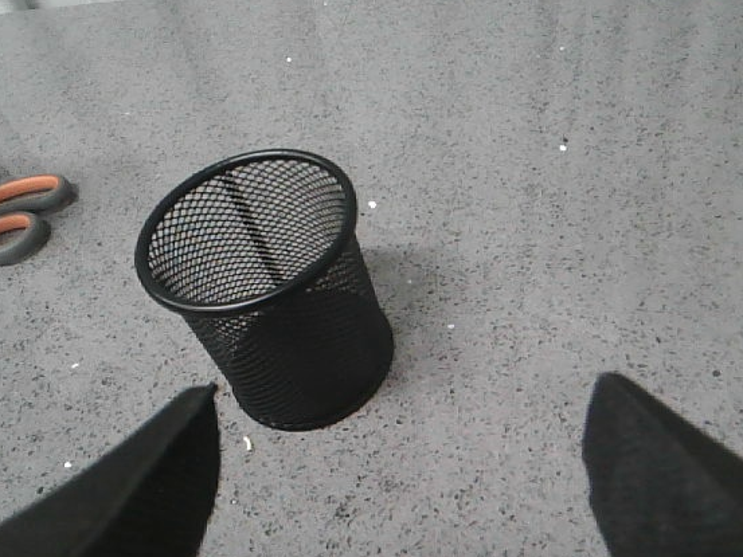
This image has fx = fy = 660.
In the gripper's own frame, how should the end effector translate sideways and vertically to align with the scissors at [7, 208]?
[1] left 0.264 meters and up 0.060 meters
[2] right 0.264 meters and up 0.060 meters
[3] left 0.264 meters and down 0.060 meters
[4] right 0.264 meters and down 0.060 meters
[3]
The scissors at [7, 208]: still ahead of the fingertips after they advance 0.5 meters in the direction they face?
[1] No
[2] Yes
[1]
